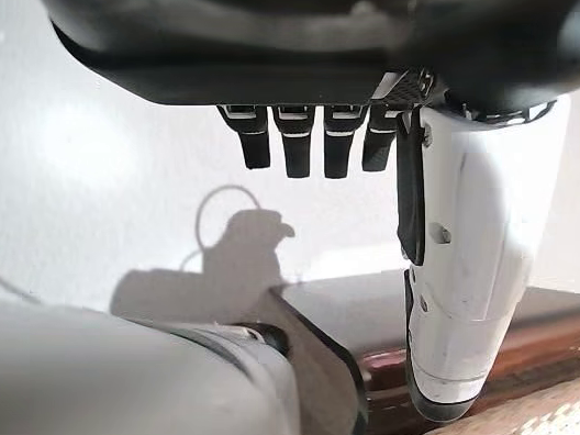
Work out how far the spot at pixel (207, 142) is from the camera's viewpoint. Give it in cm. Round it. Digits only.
60
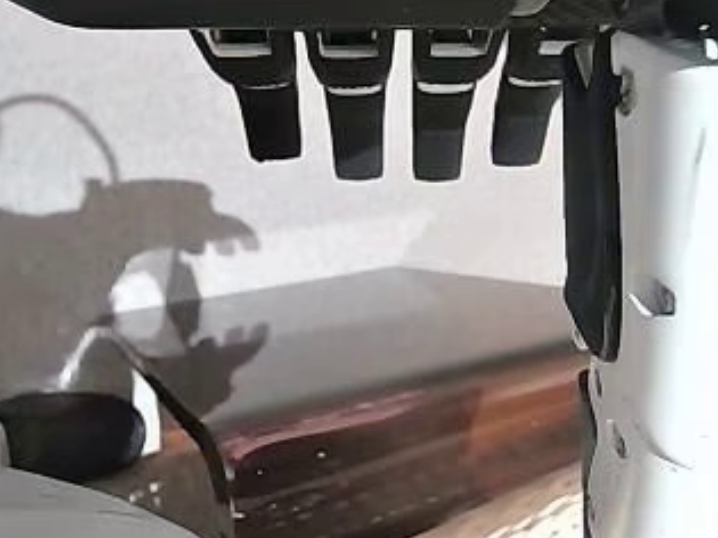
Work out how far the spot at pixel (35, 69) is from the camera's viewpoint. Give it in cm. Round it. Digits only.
57
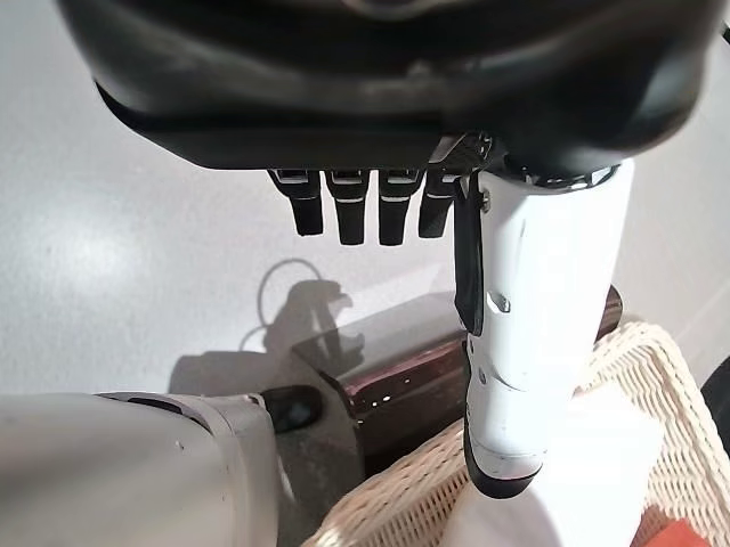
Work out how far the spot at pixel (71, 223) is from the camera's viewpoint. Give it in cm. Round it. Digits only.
56
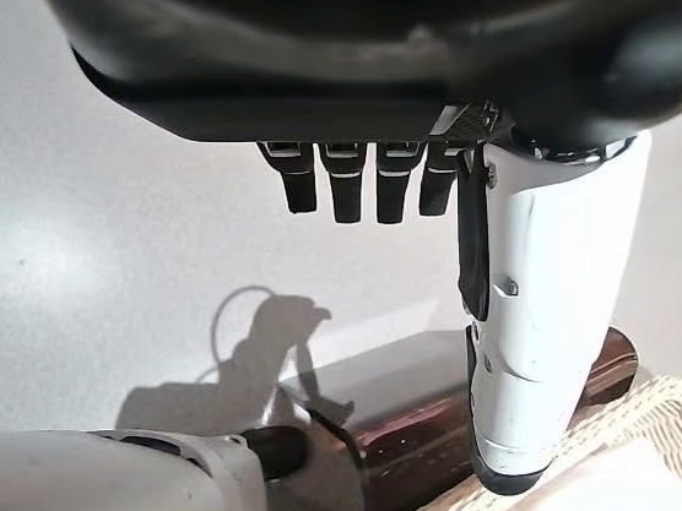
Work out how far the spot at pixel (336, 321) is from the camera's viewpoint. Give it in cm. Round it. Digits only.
65
